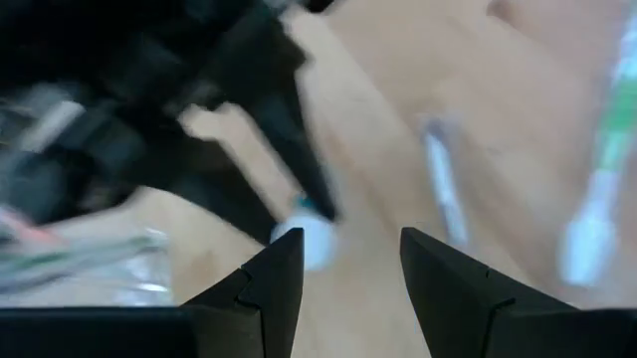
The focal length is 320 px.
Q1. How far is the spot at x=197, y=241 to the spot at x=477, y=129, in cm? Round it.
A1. 24 cm

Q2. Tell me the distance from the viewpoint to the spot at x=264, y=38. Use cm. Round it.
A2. 11 cm

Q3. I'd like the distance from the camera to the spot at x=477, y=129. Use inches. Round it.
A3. 8 in

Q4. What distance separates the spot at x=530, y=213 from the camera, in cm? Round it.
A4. 17 cm

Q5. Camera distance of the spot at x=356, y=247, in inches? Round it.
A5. 8 in

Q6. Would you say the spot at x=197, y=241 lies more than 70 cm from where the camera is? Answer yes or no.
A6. no

